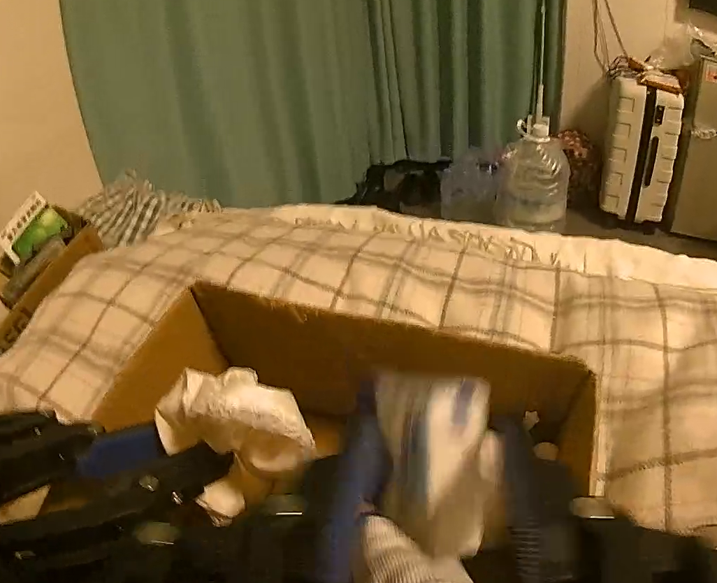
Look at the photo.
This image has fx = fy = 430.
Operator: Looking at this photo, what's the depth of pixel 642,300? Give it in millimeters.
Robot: 294
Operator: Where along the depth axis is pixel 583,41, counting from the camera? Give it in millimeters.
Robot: 1518
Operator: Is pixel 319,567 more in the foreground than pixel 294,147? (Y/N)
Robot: Y
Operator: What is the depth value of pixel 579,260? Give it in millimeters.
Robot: 478
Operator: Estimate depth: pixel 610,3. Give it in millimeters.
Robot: 1345
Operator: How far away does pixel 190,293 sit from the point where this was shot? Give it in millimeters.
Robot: 232
